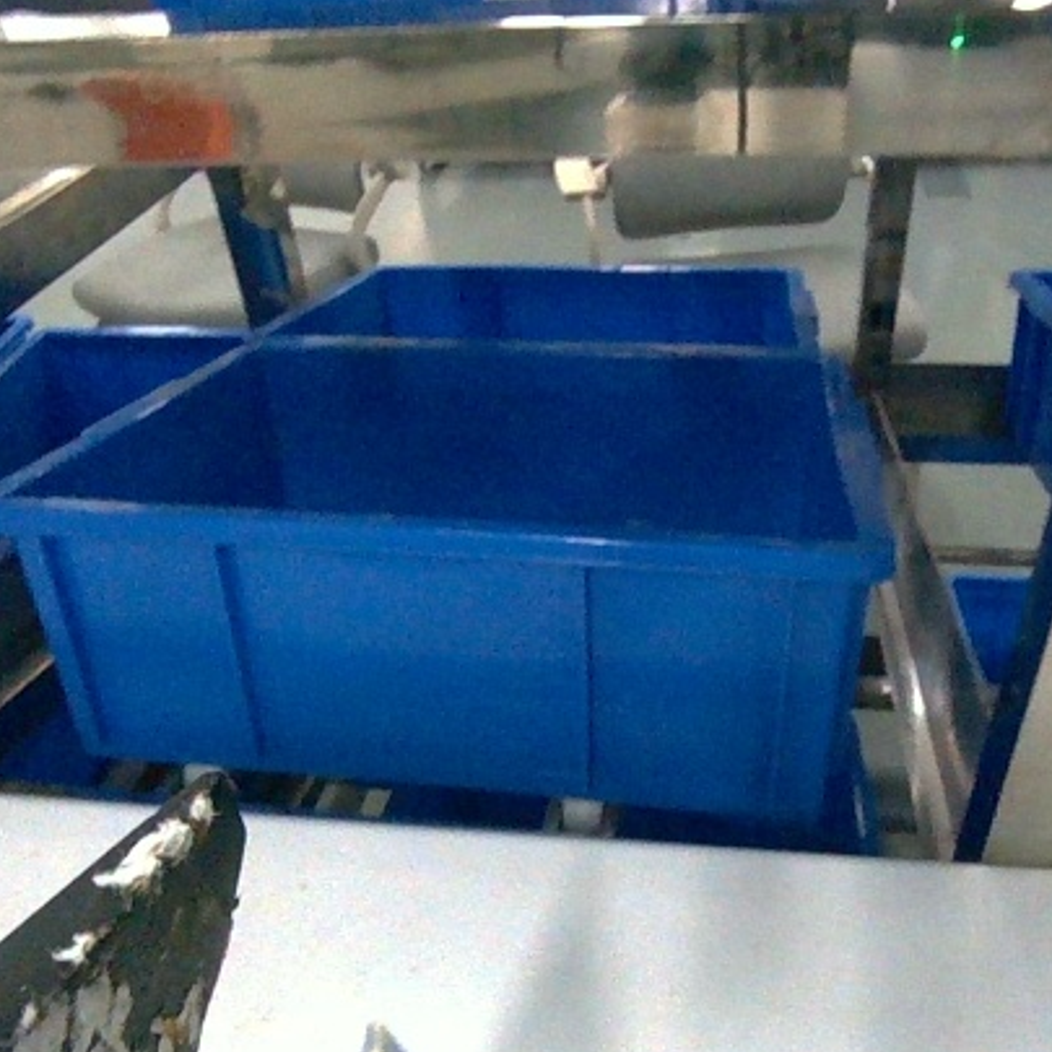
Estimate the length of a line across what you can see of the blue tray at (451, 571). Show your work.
Physical span ≈ 43.2 cm
Endpoints: (22, 556), (871, 586)
Apparent span = √((871 - 22)² + (586 - 556)²) = 850 px
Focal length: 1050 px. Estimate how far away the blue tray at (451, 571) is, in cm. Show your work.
Depth = focal length · physical span / apparent span = 1050 · 43.2 / 850 = 53.4 cm
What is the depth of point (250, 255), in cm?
110.1
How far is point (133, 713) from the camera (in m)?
0.589
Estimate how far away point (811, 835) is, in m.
0.596
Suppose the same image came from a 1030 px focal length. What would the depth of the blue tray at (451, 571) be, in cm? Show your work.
Depth = focal length · physical span / apparent span = 1030 · 43.2 / 850 = 52.3 cm
